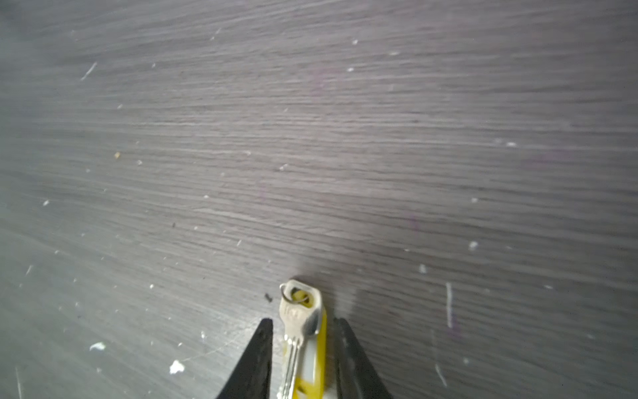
1. What's the camera's distance to pixel (169, 363), in centimetres?
About 13.7 cm.
2. What's the camera's distance to pixel (196, 136), in centimetres?
About 14.9 cm.
3. What's the camera's distance to pixel (248, 23), in centimetres?
About 14.4 cm.
4. What's the camera's distance to pixel (147, 47), in centimetres?
About 17.6 cm.
